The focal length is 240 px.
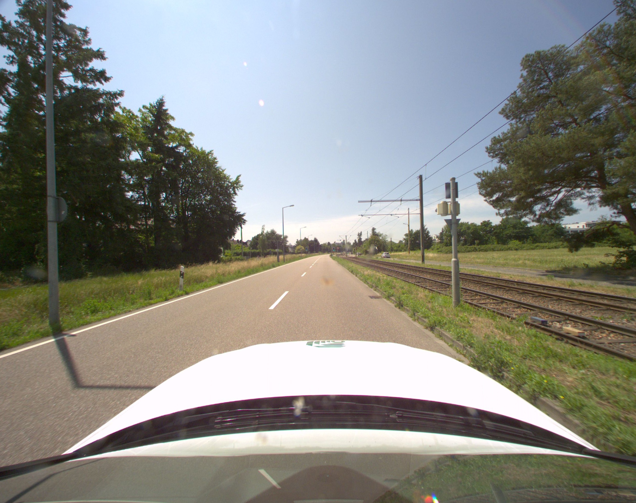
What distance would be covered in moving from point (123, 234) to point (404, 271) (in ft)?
83.8

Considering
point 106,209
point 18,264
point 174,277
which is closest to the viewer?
point 174,277

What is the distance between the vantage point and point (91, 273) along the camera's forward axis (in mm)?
21317

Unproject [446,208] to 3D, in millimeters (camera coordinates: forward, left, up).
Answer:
(6124, -3198, 1049)

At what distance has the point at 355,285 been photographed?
11.0 metres

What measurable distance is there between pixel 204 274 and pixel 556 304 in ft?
53.1

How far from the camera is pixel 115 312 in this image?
21.6ft

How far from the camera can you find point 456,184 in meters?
6.10

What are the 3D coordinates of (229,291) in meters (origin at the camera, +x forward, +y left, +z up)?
(10.01, 3.91, -1.72)

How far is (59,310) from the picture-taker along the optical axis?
17.8 ft

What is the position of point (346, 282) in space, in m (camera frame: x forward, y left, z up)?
(12.41, -1.28, -1.64)

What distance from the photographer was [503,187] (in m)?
16.1

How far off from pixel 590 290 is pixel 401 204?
1934cm

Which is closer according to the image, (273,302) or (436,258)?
(273,302)

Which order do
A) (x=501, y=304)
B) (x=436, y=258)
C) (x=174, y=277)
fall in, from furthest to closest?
(x=436, y=258)
(x=174, y=277)
(x=501, y=304)

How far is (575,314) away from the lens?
254 inches

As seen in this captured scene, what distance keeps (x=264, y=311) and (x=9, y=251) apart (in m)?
31.4

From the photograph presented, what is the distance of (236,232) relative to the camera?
36092 mm

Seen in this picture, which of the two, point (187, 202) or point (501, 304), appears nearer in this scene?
point (501, 304)

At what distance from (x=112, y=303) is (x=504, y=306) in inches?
468

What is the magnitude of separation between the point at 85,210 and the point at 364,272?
22699 mm

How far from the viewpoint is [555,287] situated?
10154mm

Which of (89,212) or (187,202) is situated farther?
(187,202)
